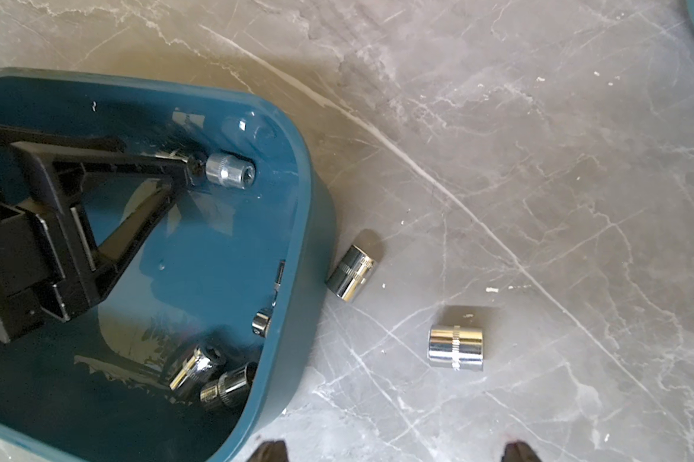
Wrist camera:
To nest the shiny metal socket seen at 454,343 onto the silver socket seen at 229,170, which horizontal direction must the shiny metal socket seen at 454,343 move as the camera sees it: left or right?
Answer: left
If the photo were cut along a vertical line running between the shiny metal socket seen at 454,343 and the silver socket seen at 229,170, which piece would hold the silver socket seen at 229,170, the right or left one?
Answer: left
